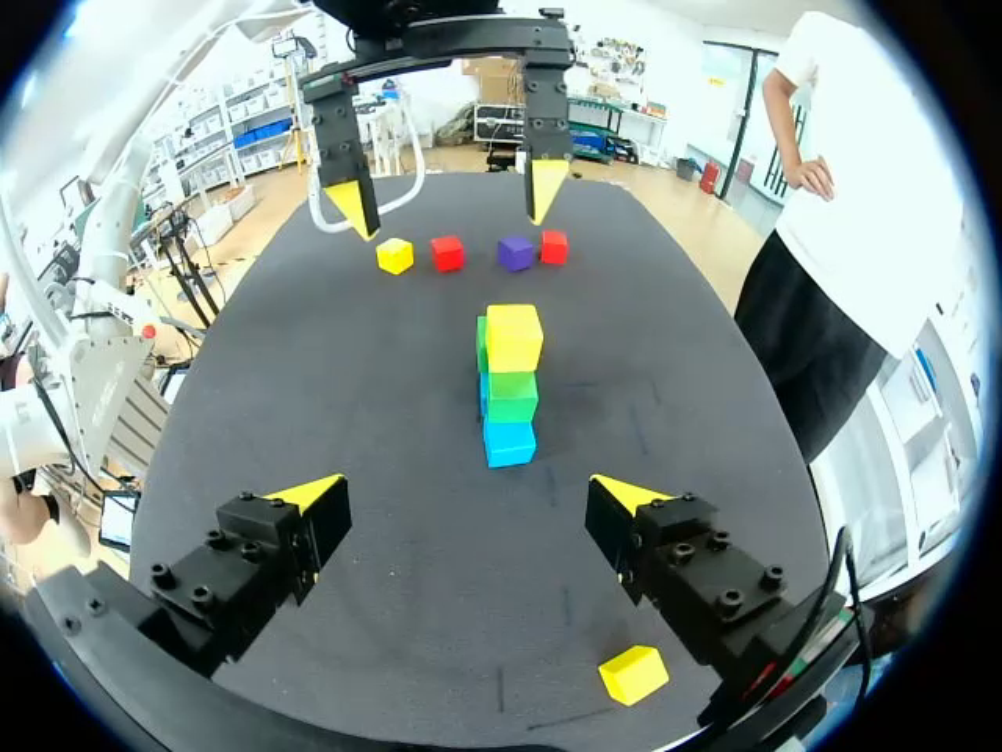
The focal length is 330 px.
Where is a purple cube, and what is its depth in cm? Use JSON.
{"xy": [517, 251], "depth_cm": 35.6}
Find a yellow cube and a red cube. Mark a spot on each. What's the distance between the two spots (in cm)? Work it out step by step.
Yellow cube: pixel (512, 325), depth ≈ 19.5 cm
Red cube: pixel (446, 249), depth ≈ 35.7 cm
Difference across the image ≈ 12.1 cm
Depth difference = 35.7 - 19.5 = 16.2 cm
Total distance = √(difference across the image² + depth difference²) = √(12.1² + 16.2²) = 20.2 cm
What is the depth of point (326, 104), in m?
0.116
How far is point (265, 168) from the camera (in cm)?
310.0
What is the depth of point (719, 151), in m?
2.654
